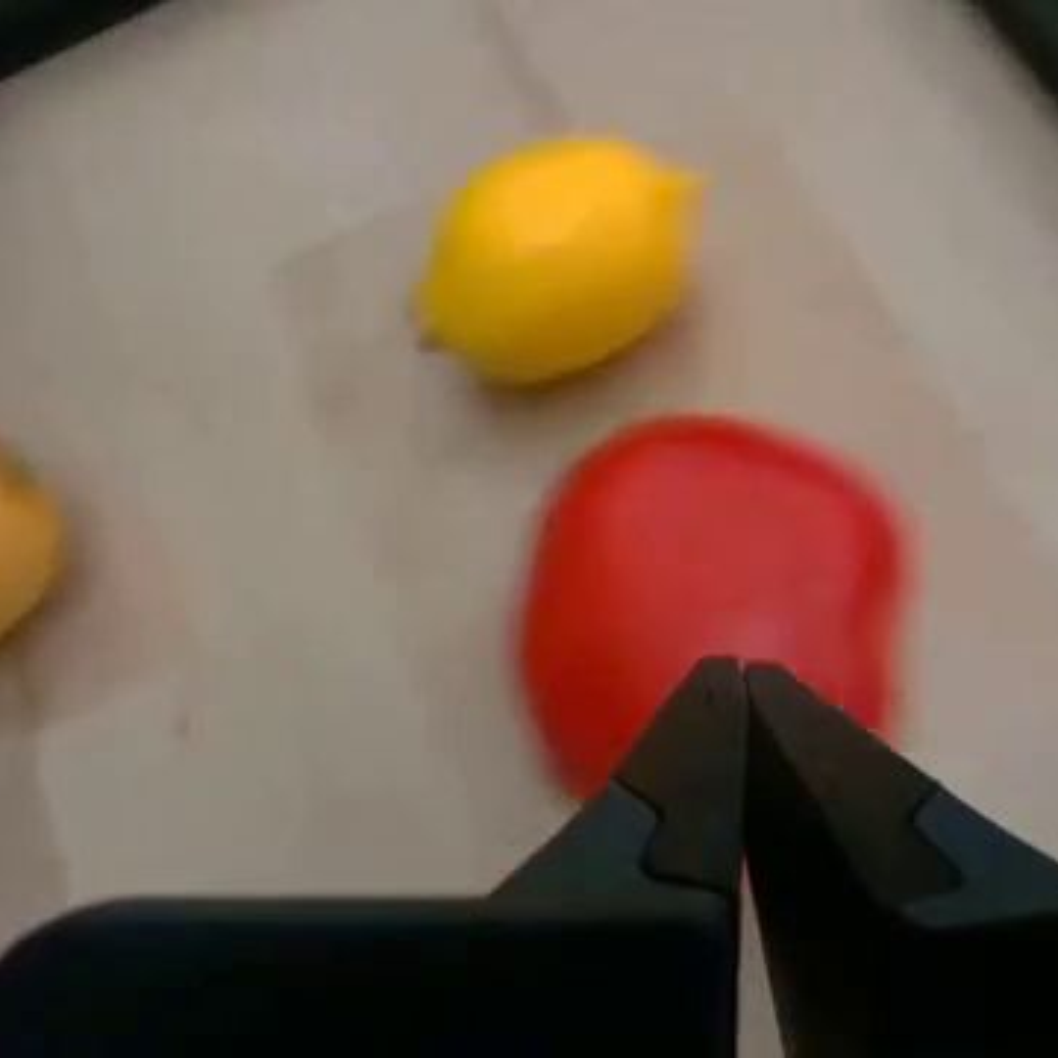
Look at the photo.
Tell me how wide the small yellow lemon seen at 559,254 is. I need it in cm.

5.9 cm

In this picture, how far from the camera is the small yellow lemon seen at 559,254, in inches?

8.0 in

